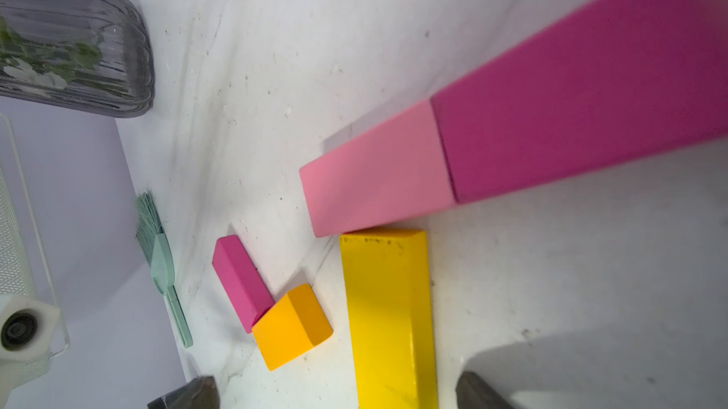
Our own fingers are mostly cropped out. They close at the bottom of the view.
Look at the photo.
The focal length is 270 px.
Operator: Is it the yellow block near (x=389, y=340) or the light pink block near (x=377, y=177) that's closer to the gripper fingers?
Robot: The yellow block
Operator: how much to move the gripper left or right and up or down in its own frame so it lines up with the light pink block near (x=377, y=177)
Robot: 1.2 cm to the right, 6.4 cm up
